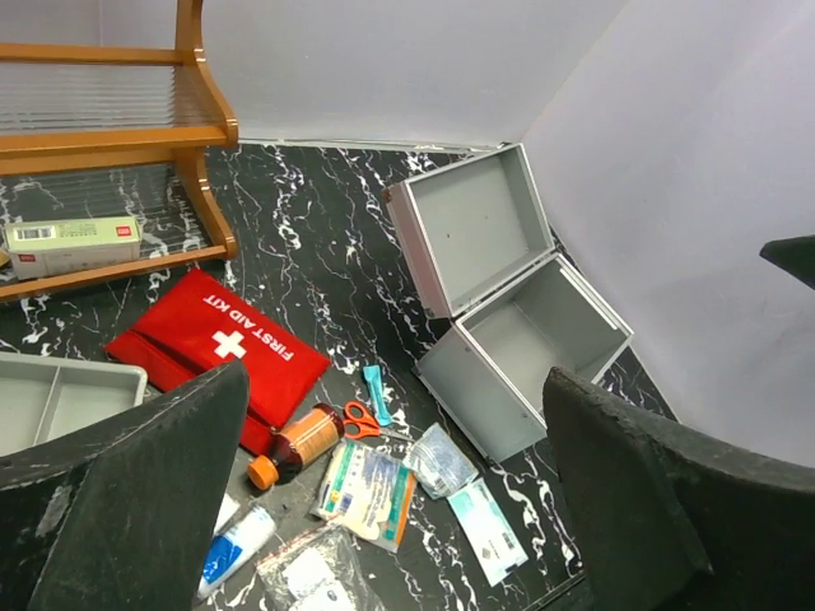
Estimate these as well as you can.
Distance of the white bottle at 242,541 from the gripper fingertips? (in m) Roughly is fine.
Roughly 0.36 metres.
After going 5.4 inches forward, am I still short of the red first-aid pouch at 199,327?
yes
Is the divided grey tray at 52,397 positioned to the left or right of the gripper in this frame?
left
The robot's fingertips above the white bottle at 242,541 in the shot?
Yes.
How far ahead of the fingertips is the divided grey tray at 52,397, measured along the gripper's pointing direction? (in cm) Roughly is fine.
That'd be 13 centimetres.
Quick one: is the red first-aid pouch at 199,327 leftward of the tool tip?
yes
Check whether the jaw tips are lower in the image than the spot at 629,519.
No.
